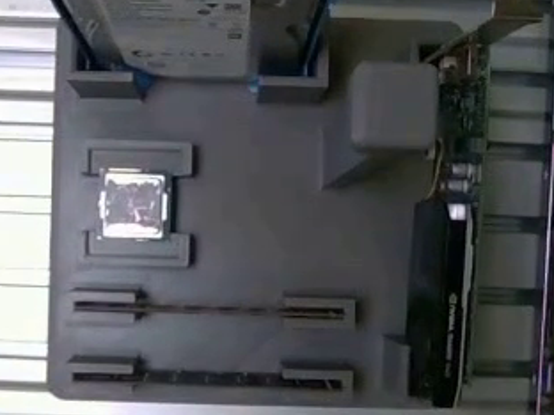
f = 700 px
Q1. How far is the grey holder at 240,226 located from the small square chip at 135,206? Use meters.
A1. Somewhere around 0.055 m.

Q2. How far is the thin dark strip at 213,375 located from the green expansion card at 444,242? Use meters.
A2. Somewhere around 0.139 m.

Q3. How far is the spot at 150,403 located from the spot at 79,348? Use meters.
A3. Somewhere around 0.048 m.

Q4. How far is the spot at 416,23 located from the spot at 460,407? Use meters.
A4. Somewhere around 0.206 m.

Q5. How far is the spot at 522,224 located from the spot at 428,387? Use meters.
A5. Somewhere around 0.125 m.

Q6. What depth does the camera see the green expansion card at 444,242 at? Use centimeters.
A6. It's about 30.6 cm away.

